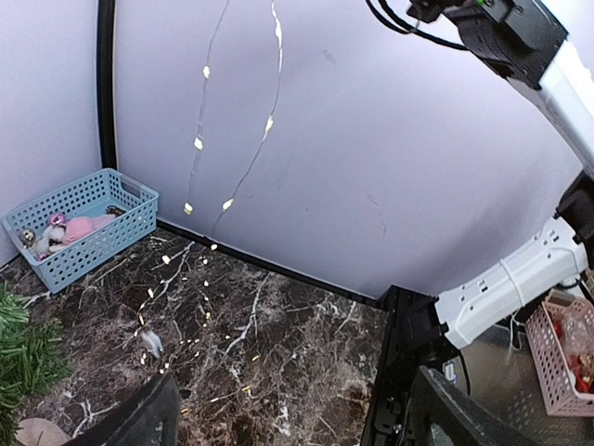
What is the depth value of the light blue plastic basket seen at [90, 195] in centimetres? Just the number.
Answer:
65.0
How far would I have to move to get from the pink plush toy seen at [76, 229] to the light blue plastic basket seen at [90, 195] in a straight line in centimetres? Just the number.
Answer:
15.8
